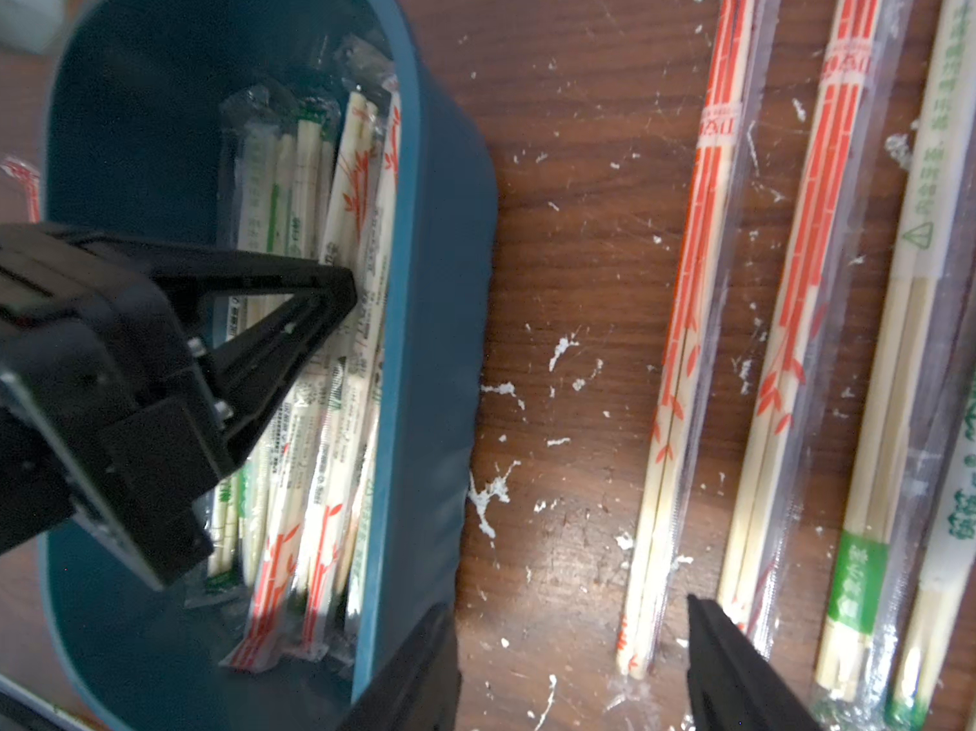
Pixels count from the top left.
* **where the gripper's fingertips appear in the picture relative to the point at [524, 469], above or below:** Below
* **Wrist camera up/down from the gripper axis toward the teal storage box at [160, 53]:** Up
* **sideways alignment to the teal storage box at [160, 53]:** Left 15.5 centimeters
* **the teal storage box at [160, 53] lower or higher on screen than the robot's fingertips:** Higher
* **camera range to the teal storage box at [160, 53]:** 16.7 centimeters
